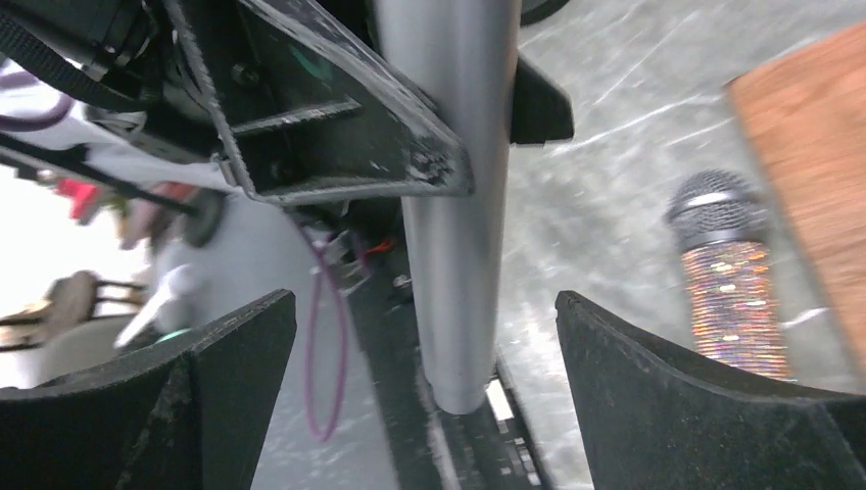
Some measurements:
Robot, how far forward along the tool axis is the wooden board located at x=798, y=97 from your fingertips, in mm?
around 161 millimetres
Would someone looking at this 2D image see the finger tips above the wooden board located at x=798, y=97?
no
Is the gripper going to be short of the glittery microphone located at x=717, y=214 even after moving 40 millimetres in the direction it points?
yes
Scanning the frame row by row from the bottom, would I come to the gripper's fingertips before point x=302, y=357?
no
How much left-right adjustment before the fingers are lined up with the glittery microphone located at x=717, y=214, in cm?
right 15.8 centimetres
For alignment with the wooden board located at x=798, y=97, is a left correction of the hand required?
no
